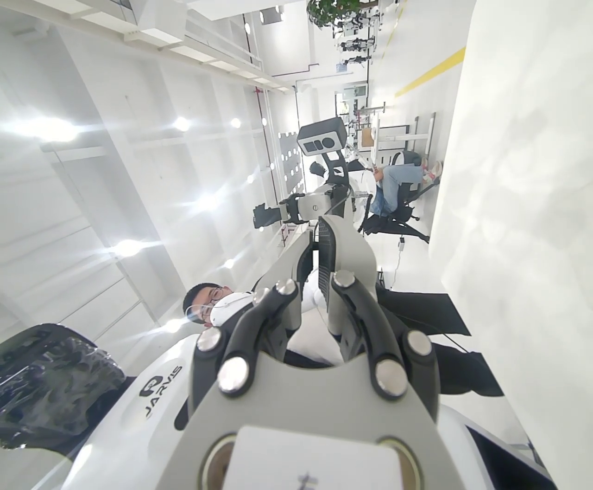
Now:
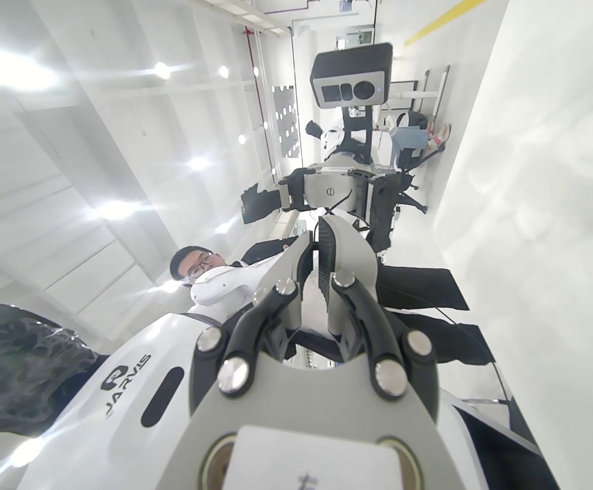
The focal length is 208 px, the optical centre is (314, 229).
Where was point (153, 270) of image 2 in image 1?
[156, 309]
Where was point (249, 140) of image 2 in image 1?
[256, 180]
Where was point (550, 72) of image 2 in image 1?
[492, 129]
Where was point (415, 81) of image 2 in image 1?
[407, 126]
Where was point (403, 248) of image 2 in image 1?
[410, 278]
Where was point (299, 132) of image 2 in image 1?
[303, 171]
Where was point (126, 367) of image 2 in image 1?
[161, 377]
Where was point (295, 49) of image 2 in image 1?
[299, 103]
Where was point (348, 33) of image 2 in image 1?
[345, 88]
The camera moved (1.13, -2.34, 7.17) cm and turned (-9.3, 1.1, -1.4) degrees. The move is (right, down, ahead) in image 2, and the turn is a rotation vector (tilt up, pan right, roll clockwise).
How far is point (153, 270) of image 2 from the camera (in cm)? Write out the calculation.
In image 1: (156, 309)
Lens distortion: small
Corrected for the turn = (156, 309) rotated by (9.3, -1.1, 1.4) degrees = (156, 269)
Shift in x = 156 - 153 = 3 px, too small to triangulate
Depth ≈ 358.7 cm
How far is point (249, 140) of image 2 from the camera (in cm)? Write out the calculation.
In image 1: (256, 180)
Lens distortion: small
Corrected for the turn = (256, 180) rotated by (9.3, -1.1, 1.4) degrees = (250, 141)
Shift in x = 250 - 249 = 1 px, too small to triangulate
Depth ≈ 553.9 cm
